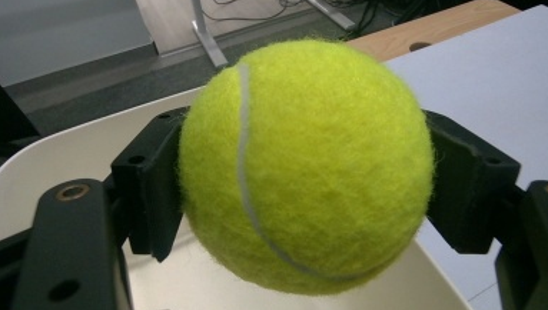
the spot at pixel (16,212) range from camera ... 187 millimetres
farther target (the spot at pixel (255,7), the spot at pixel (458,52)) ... the spot at pixel (255,7)
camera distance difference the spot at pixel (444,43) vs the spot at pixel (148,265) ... 212 millimetres
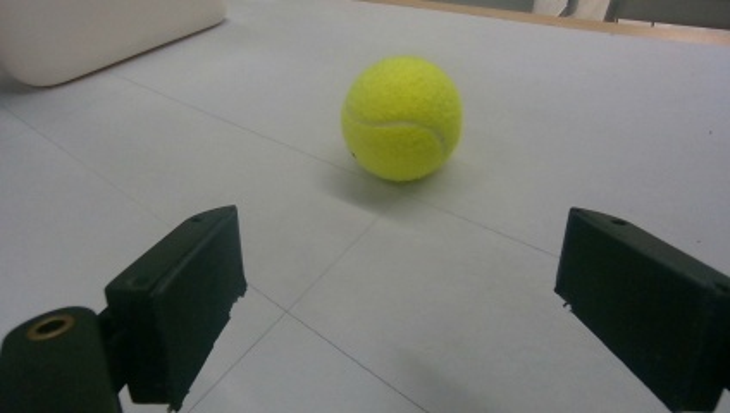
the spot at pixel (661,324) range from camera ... 66 millimetres
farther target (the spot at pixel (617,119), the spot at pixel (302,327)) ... the spot at pixel (617,119)
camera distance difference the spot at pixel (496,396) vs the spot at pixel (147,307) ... 72 millimetres
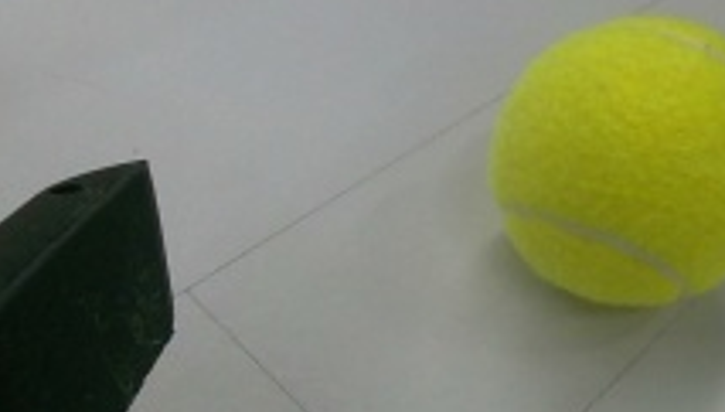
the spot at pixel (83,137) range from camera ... 237 millimetres
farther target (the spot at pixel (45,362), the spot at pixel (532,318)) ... the spot at pixel (532,318)
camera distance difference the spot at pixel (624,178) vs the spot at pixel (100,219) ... 55 millimetres
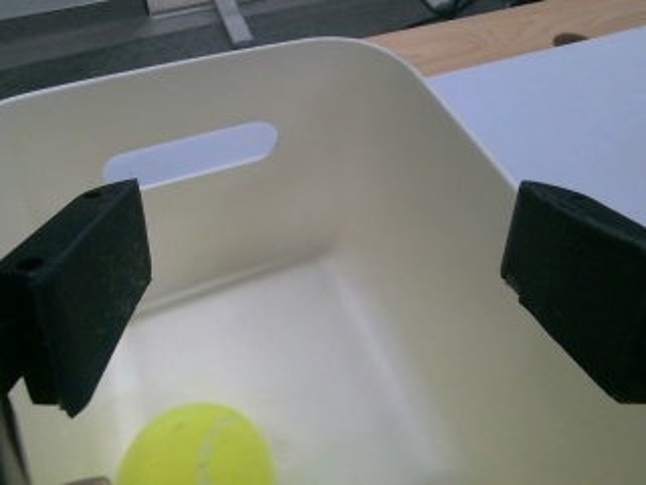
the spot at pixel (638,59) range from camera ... 451 millimetres
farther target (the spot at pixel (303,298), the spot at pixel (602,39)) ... the spot at pixel (602,39)
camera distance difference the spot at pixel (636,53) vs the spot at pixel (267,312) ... 185 millimetres
